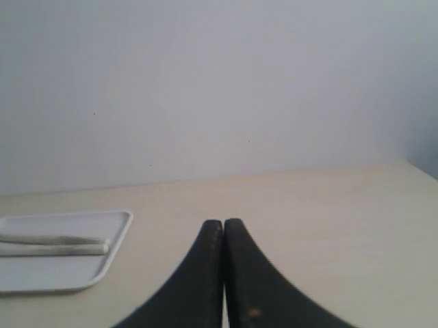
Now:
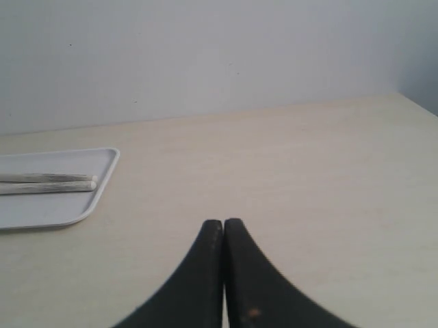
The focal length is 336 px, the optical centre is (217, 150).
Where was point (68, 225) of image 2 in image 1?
[79, 290]
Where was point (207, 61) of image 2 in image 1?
[220, 130]
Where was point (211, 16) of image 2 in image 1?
[224, 90]
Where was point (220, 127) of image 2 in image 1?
[230, 192]
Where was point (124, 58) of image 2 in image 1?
[142, 126]
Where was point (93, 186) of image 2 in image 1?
[105, 249]
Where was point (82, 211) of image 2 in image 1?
[94, 275]
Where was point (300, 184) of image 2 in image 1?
[311, 254]
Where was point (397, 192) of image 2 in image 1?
[409, 265]
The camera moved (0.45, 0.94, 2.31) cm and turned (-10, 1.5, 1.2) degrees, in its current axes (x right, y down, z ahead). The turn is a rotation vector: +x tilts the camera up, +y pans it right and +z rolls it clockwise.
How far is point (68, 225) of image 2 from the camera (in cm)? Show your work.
Same point in image 1: (79, 290)
Lens distortion: small
Without the rotation = (79, 290) rotated by (10, -1.5, -1.2) degrees = (79, 229)
Disparity in x = 79 - 68 = 11 px
Pixels from centre = 79 - 217 = -138 px
Depth = (focal length * move right - pixels from centre * move ahead) / disparity = (336 * 0.45 - (-138) * 2.31) / 11 = (151.2 - (-318.78)) / 11 = 469.98 / 11 = 42.7 cm
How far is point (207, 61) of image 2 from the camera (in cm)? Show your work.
Same point in image 1: (220, 130)
Lens distortion: small
Without the rotation = (220, 130) rotated by (10, -1.5, -1.2) degrees = (210, 70)
Disparity in y = 70 - 61 = 9 px, too small to triangulate
Depth ≈ 63.5 cm
